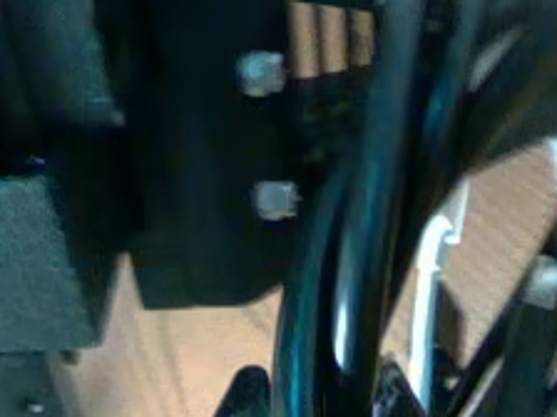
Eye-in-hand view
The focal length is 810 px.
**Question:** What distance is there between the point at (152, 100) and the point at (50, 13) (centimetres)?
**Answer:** 2.2 centimetres

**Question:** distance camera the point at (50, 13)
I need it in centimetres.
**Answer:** The point at (50, 13) sits about 8.5 centimetres away.

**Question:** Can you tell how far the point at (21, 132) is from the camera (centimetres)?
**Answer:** Estimated at 9.1 centimetres.

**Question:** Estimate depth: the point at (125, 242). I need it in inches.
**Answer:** The camera is 4.5 inches from the point at (125, 242).

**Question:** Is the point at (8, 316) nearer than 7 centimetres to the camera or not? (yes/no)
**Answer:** No.

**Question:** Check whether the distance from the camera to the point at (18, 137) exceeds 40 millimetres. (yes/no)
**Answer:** Yes.

